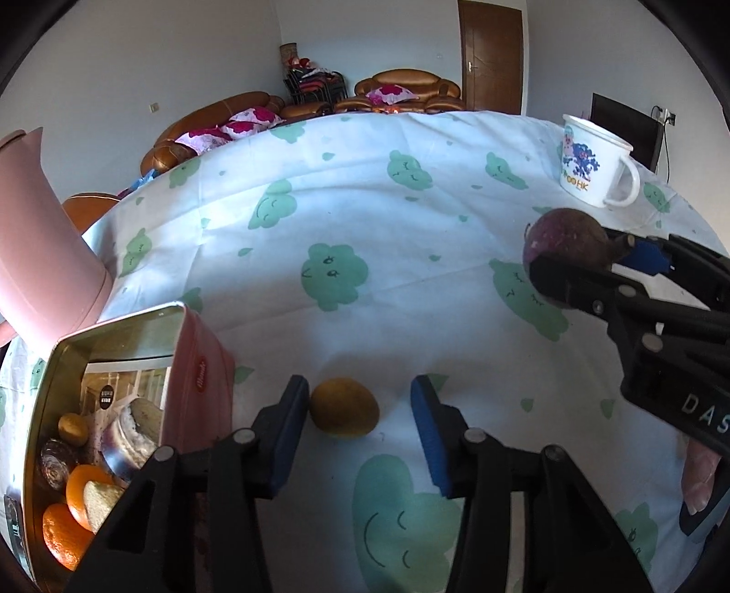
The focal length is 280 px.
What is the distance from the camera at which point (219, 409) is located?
0.112 m

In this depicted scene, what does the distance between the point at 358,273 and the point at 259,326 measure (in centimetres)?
7.1

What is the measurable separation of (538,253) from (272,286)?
159 millimetres

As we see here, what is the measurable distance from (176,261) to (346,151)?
20.8 cm

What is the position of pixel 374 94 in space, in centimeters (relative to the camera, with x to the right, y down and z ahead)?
(13.3, -239.9, 267.6)

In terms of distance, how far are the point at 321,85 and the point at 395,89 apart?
102.7 cm

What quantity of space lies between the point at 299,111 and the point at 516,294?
3.401 metres

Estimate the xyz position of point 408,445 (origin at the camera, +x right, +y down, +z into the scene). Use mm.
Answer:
(19, 63, 106)

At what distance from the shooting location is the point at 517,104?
286.3cm

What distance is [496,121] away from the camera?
296 millimetres

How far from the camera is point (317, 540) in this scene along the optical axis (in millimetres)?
79

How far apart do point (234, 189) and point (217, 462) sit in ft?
0.902

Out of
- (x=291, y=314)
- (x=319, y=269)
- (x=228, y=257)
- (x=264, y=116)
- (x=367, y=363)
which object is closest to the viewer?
(x=367, y=363)

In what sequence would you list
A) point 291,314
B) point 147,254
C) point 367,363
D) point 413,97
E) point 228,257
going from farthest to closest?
point 413,97 > point 147,254 > point 228,257 > point 291,314 > point 367,363

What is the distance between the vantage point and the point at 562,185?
0.273 m

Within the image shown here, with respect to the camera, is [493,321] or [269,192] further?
[269,192]

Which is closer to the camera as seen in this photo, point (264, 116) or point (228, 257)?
point (228, 257)

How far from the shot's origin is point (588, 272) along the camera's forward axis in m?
0.081

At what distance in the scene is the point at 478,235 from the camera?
200mm

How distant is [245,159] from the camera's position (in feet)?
0.864

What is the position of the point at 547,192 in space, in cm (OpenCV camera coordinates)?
(21.0, -12.2, 25.7)

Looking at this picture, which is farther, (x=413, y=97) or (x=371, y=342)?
(x=413, y=97)

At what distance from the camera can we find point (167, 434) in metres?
0.071
